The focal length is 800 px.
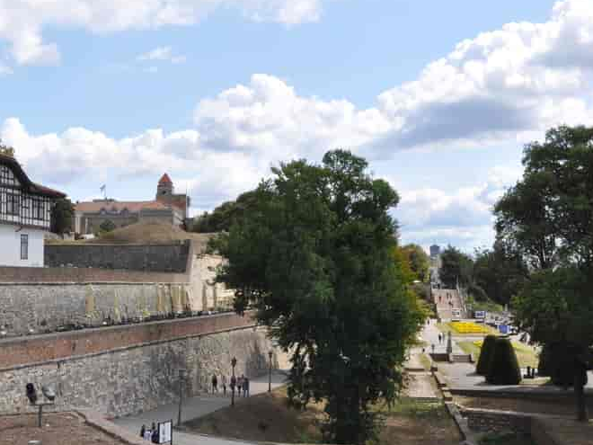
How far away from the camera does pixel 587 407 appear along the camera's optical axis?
4227 cm

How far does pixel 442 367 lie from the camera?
5779cm

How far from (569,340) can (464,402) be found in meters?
12.3

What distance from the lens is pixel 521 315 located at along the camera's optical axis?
3032 cm

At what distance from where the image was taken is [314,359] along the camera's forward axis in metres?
32.5

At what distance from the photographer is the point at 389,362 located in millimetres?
32041

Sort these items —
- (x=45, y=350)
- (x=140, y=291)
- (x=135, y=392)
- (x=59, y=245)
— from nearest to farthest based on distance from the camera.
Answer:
(x=45, y=350) < (x=135, y=392) < (x=140, y=291) < (x=59, y=245)

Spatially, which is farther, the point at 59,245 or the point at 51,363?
the point at 59,245

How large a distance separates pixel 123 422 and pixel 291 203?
420 inches

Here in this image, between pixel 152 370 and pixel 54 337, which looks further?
pixel 152 370

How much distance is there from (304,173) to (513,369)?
862 inches

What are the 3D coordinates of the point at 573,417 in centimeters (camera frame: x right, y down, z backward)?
(1302, 922, -3952)

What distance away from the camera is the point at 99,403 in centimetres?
2850

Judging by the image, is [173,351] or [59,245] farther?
[59,245]

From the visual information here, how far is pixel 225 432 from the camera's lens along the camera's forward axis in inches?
1213

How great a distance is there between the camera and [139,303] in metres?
46.0

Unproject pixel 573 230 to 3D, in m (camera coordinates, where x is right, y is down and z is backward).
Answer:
(10.13, 0.29, -30.62)

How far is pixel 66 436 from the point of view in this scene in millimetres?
11517

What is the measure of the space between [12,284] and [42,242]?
1124cm

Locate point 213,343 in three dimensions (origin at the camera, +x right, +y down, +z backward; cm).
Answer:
(-444, 645, -4251)

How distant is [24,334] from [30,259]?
11.1 metres

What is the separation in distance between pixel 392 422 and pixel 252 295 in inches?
337

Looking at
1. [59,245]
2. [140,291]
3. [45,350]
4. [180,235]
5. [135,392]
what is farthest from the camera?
[180,235]
